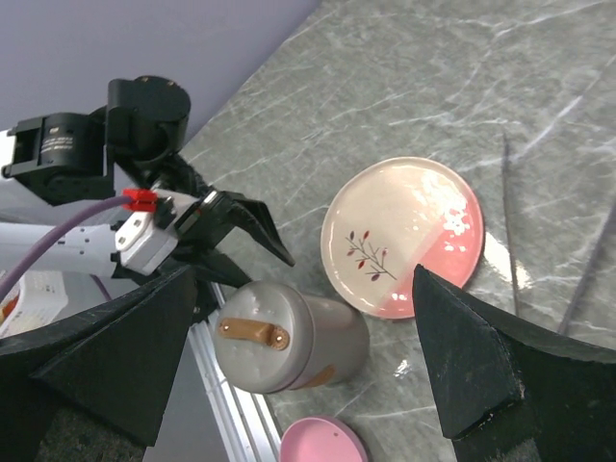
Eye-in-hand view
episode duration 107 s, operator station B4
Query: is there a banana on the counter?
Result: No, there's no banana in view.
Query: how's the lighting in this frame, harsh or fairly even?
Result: fairly even, a bit dim
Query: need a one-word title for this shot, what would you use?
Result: Tabletop
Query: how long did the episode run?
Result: 107 s
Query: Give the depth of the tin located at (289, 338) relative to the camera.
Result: 341 mm
